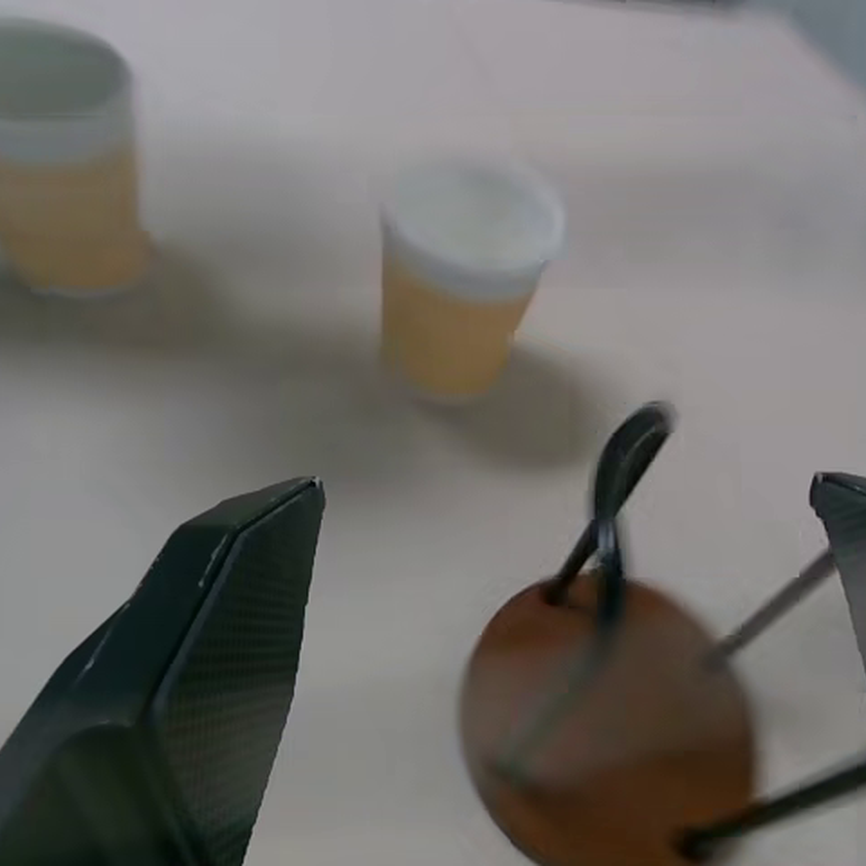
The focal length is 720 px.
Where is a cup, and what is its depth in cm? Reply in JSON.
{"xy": [471, 230], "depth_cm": 26.6}
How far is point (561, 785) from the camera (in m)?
0.224
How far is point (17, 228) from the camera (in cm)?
28.2
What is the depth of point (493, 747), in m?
0.228
